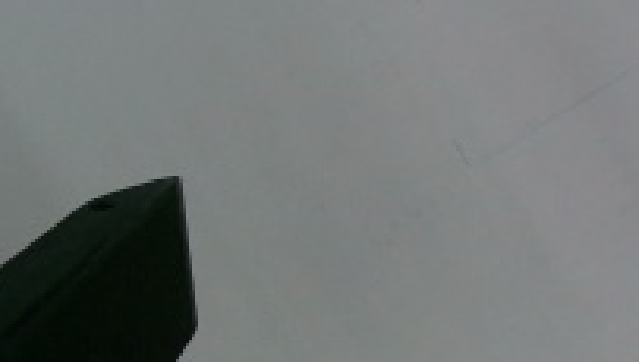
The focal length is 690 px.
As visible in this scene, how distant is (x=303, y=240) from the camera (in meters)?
0.357

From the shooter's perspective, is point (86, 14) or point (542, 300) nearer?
point (542, 300)

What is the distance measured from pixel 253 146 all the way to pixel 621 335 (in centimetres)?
21.0

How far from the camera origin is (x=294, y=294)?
0.362 metres

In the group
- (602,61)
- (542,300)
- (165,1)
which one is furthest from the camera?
(165,1)

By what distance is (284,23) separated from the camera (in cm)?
34.5

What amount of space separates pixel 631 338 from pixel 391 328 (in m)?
0.122

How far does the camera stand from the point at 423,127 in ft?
1.105

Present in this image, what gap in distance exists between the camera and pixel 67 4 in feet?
1.207

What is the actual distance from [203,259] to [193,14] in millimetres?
125

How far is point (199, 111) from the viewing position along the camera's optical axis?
360 mm

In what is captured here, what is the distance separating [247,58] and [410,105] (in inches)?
3.36

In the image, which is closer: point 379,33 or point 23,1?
point 379,33

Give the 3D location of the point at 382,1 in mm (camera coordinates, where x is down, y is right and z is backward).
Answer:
(-88, 31, -333)

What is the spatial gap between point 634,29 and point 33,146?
0.309 meters

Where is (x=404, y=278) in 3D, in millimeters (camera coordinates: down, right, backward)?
(50, 44, -348)

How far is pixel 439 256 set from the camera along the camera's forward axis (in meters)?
0.343

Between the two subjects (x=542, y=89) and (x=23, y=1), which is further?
(x=23, y=1)

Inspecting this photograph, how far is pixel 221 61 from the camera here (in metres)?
0.355

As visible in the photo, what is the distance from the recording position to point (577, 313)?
33.2 cm

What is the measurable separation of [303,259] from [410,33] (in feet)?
0.416

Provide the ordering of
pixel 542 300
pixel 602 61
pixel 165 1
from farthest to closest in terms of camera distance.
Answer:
1. pixel 165 1
2. pixel 542 300
3. pixel 602 61

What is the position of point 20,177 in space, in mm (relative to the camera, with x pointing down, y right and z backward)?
(-2, -152, -384)
